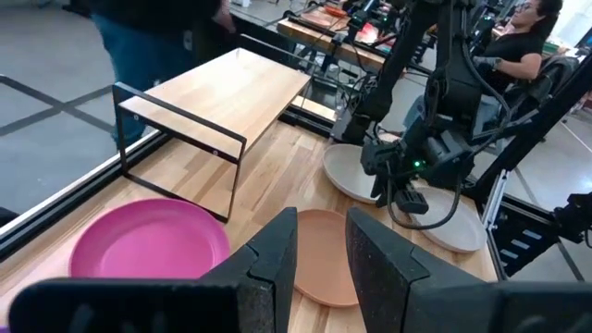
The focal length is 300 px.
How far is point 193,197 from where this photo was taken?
528mm

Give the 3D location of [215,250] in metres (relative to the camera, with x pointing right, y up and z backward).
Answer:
(-0.125, -0.123, -0.454)

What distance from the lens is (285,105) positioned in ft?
1.89

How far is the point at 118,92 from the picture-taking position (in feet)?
1.39

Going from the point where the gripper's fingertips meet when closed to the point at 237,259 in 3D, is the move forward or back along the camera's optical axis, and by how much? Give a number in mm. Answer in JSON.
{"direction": "back", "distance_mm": 43}

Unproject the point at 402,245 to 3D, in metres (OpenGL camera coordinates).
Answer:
(0.026, -0.019, -0.074)

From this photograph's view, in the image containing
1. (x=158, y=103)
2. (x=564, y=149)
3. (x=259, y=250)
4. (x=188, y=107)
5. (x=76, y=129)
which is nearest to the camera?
(x=259, y=250)

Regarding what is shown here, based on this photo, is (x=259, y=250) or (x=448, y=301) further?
(x=259, y=250)

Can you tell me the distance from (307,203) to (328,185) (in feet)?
0.29

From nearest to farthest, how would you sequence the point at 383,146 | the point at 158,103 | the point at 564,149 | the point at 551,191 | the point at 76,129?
the point at 158,103, the point at 383,146, the point at 76,129, the point at 551,191, the point at 564,149

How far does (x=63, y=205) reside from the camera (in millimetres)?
422

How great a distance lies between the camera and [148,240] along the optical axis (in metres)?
0.44

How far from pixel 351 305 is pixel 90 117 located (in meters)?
2.04

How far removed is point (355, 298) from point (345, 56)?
143.1cm

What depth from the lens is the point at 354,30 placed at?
5.718 feet

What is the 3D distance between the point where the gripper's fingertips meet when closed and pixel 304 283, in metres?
0.39

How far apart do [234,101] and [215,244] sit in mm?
247

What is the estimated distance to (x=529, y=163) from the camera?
3.06 m

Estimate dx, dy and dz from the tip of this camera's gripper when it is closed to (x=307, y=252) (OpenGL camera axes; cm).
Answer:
(0.6, -12.3, -39.8)

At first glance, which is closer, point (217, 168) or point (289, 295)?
point (289, 295)

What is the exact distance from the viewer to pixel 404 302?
6.2 cm

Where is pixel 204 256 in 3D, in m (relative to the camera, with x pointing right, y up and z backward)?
(-0.139, -0.131, -0.447)

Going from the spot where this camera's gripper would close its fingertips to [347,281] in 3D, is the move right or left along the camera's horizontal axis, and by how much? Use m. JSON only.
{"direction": "right", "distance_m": 0.070}

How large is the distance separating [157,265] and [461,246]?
1.871 feet

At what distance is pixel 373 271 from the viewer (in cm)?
7.8

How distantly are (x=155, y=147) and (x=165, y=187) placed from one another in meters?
0.11

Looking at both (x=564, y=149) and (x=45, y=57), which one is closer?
(x=45, y=57)
